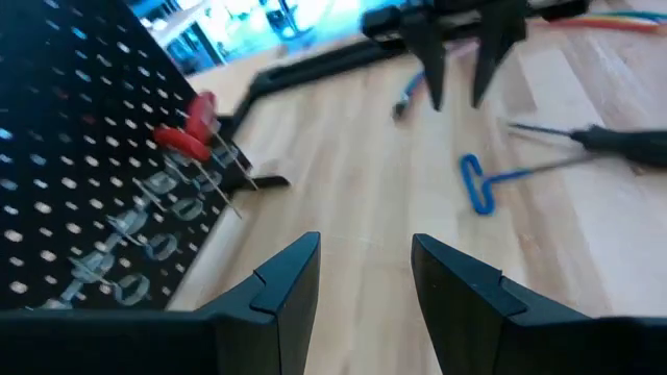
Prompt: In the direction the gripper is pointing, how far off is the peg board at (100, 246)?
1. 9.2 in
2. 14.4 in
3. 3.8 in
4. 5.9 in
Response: 4

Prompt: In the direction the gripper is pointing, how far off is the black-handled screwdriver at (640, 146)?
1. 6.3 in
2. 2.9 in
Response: 1

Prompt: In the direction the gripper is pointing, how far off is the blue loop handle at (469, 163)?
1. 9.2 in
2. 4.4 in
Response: 1

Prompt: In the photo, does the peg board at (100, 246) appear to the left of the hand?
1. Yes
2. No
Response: 1

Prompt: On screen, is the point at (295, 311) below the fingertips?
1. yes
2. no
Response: 1

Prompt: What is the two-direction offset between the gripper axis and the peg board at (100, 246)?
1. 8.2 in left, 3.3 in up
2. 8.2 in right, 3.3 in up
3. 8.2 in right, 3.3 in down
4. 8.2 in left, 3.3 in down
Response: 4

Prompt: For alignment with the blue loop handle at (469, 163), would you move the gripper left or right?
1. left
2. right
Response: 2

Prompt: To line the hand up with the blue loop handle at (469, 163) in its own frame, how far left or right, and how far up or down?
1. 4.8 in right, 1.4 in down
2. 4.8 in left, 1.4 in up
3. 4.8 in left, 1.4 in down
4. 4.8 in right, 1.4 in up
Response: 1

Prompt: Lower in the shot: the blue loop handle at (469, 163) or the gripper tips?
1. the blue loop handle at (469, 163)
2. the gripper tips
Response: 2

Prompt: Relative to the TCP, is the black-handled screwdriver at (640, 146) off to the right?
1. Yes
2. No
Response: 1

